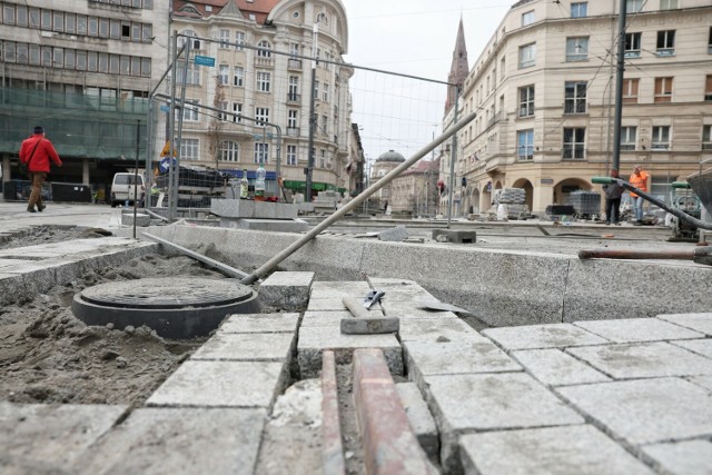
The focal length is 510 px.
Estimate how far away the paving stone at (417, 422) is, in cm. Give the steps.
Opposite edges: (403, 382), (437, 464)
Actual size ≈ 27.9 cm
Apparent size = sqrt((437 - 403)^2 + (464 - 382)^2) = 89 px
Depth = focal length * actual size / apparent size = 510 * 27.9 / 89 = 159.9 cm
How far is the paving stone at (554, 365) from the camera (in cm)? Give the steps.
Opposite edges: (511, 352), (610, 379)
Actual size ≈ 38.8 cm
Apparent size = sqrt((610 - 511)^2 + (379 - 352)^2) = 103 px
Depth = focal length * actual size / apparent size = 510 * 38.8 / 103 = 192.1 cm
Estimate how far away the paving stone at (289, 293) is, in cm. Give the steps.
Opposite edges: (257, 290), (310, 290)
Actual size ≈ 37.0 cm
Apparent size = 310 - 257 = 53 px
Depth = focal length * actual size / apparent size = 510 * 37.0 / 53 = 356.0 cm
